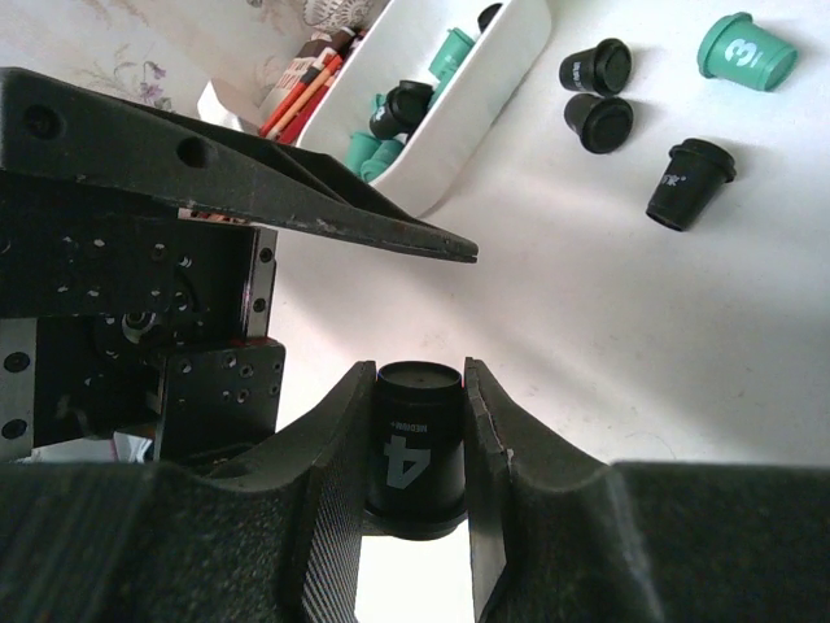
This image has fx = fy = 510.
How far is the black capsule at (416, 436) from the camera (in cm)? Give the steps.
Real size ≈ 4.5 cm
Endpoints: (416, 362), (416, 539)
Apparent size = 539 - 362 = 177 px
Depth = focal length · real size / apparent size = 510 · 4.5 / 177 = 13.0 cm
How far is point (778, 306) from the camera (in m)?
0.24
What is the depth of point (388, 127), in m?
0.44
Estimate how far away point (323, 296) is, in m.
0.46
